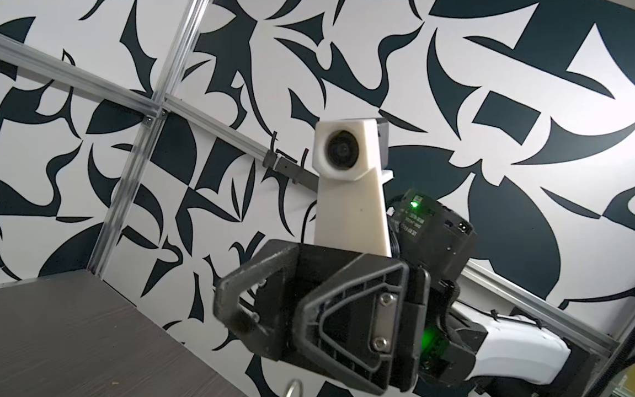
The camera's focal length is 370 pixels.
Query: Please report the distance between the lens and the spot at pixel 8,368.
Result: I'd say 49.6 centimetres.
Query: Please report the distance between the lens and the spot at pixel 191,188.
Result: I'd say 87.3 centimetres.
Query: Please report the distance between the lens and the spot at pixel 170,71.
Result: I'd say 86.8 centimetres.
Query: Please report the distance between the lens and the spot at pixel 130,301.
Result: I'd say 89.7 centimetres.
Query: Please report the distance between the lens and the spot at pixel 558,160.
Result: I'd say 72.8 centimetres.
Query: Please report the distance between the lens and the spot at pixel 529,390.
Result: I'd say 45.5 centimetres.
